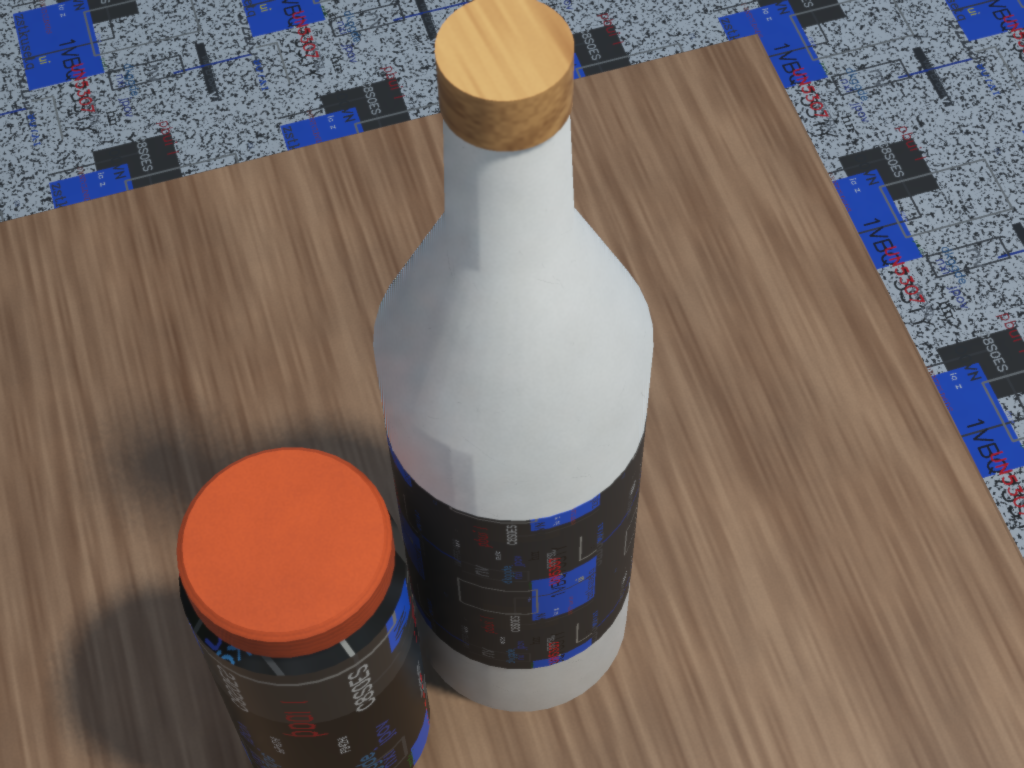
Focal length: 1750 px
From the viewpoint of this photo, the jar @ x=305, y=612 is 47.4 centimeters away.
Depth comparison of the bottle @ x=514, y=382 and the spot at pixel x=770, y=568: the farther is the spot at pixel x=770, y=568.
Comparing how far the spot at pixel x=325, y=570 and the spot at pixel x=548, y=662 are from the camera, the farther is the spot at pixel x=548, y=662.
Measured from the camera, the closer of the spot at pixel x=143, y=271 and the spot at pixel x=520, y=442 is the spot at pixel x=520, y=442.
